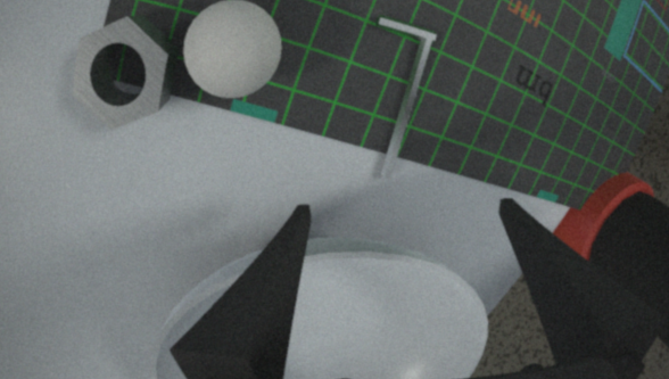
Prompt: Compute the depth of the bowl at pixel 344,324 in camera coordinates.
Response: About 23 centimeters.

Prompt: Less than 20 centimeters from the camera: is that where the ball at pixel 232,48 is? (Y/N)
Response: Y.

Prompt: Which object lies further away from the lens, the hex key at pixel 412,84 or the nut at pixel 99,79?
Response: The hex key.

Prompt: How much distance separates the camera from point 495,372?
Response: About 58 centimeters.

Prompt: Which of point 269,122 and point 440,368 is the camera farther from?
Response: Point 440,368.

Prompt: Estimate the real-world distance between the hex key at pixel 412,84 and the bowl at pixel 344,324.
Response: About 15 centimeters.

Prompt: The nut at pixel 99,79 to the ball at pixel 232,48, how far?
Response: About 7 centimeters.

Prompt: camera to point 18,296 distance pls
Response: About 18 centimeters.

